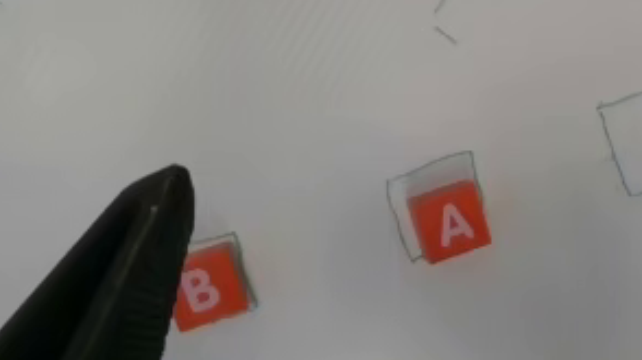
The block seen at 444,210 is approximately 3.1 centimetres in width.
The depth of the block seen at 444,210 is 31.1 centimetres.
